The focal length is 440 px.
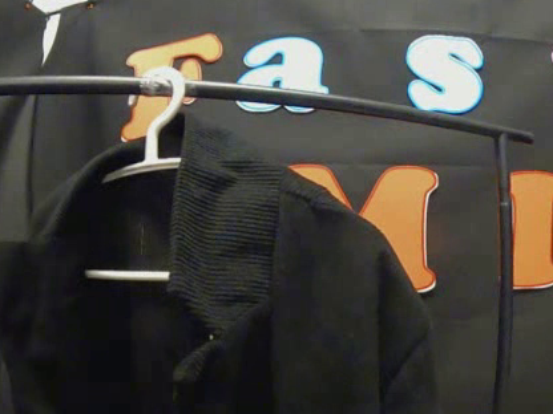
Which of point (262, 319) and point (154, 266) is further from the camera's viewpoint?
point (154, 266)

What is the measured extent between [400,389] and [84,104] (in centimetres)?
135.2

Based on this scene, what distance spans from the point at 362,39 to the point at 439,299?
841 millimetres

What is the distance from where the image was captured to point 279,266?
29.8cm

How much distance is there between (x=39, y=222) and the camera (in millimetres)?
370

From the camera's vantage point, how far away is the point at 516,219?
959 millimetres

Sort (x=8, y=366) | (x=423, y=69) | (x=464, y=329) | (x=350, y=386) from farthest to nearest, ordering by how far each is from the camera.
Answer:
(x=423, y=69) > (x=464, y=329) > (x=8, y=366) > (x=350, y=386)

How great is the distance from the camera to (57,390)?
350 millimetres

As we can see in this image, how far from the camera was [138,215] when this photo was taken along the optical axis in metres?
0.392

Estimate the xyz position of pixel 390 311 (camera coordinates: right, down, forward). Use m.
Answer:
(0.076, 0.081, 0.273)

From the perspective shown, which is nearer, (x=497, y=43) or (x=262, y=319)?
(x=262, y=319)

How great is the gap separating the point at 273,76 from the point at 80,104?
65.6 centimetres

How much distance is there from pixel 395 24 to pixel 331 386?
117.6cm

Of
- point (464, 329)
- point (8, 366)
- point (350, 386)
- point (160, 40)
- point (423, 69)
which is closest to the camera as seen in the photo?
point (350, 386)

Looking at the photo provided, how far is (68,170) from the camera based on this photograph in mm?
1231

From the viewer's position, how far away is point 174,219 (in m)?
0.277

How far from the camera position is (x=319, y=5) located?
1.174 m

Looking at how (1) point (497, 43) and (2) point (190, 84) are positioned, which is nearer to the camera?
(2) point (190, 84)

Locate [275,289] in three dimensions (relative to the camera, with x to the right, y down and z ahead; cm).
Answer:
(-0.1, 6.6, 29.4)

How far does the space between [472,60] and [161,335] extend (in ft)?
3.685

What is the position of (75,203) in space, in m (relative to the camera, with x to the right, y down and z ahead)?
(-0.188, -0.006, 0.363)

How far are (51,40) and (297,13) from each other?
0.971 metres

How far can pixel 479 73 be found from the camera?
1038 millimetres
